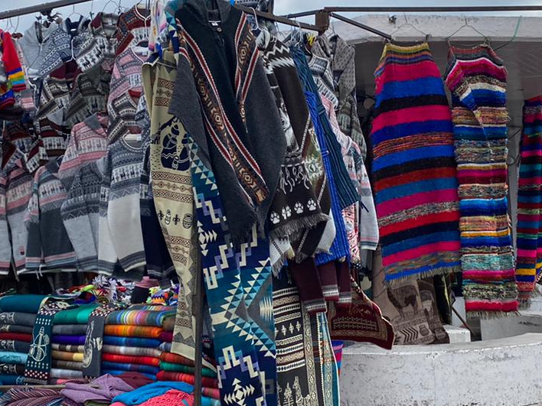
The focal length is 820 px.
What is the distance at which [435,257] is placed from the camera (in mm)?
5791

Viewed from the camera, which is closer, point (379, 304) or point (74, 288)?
point (74, 288)

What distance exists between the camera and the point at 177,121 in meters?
3.94

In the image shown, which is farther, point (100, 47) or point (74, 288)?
point (74, 288)

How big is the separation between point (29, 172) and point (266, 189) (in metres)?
1.84

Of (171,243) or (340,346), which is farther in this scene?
(340,346)

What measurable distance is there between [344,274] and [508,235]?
5.89ft

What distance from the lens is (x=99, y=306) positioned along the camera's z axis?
4.94m

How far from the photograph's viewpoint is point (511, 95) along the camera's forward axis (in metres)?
8.01

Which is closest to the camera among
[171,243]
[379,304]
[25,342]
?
[171,243]

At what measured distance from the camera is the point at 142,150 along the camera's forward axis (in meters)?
4.31

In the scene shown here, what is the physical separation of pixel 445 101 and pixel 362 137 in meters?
0.66

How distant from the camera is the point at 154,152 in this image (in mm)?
4016

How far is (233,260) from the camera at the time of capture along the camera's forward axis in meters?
3.96

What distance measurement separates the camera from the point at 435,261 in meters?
5.80

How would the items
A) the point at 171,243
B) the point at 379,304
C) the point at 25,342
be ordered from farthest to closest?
the point at 379,304, the point at 25,342, the point at 171,243

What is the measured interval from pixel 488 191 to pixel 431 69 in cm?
94

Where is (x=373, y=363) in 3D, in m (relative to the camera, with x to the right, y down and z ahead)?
(0.79, 1.23, 6.33)

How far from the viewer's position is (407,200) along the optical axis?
5.78 m

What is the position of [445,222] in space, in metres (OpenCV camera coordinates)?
(1.22, 0.13, 5.72)

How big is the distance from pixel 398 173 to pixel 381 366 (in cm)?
156

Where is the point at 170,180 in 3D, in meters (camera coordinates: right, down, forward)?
(-0.48, -0.11, 4.00)

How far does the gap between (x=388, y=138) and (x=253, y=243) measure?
2120 mm
